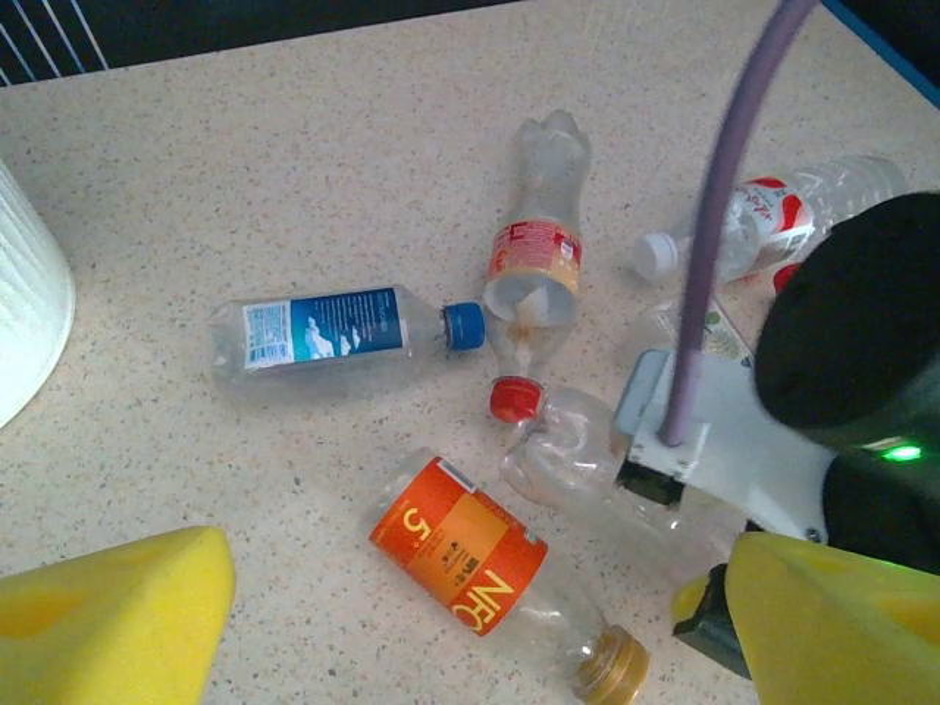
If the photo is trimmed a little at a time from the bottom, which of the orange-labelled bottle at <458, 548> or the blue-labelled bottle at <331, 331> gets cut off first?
the orange-labelled bottle
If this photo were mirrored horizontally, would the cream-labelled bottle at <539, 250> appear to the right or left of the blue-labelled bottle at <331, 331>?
left
